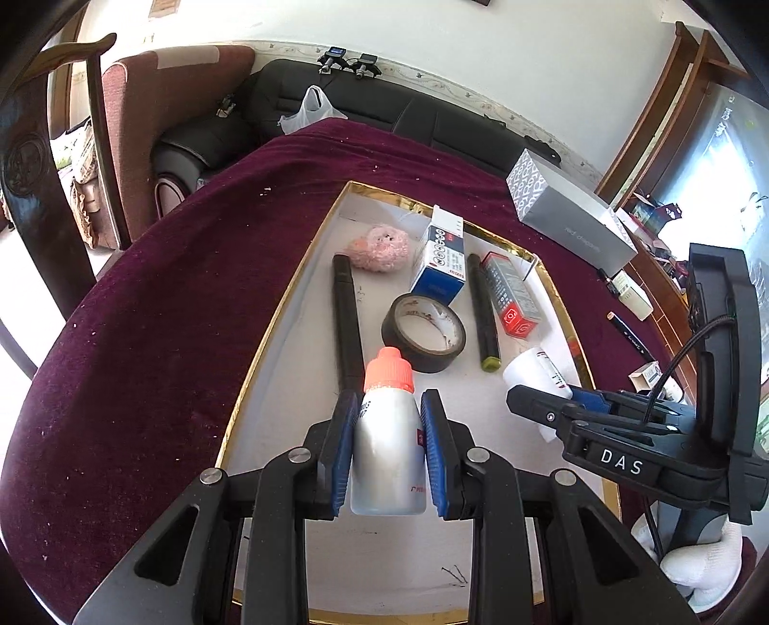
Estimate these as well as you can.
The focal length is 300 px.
Question: If a depth map placed the pink puff at the distance where the white pill bottle near <388, 441> really is, would the mapped distance for the pink puff be too high or too low?
Answer: Too low

Question: With y measured upward from the image's bottom edge, which of the pink puff or the white pill bottle near <388, 441> comes first when sorting by y descending?
Answer: The pink puff

Question: Suppose someone insists the black tube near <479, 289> is not farther from the camera than the white pill bottle near <388, 441>. Are they right or wrong?
Answer: Wrong

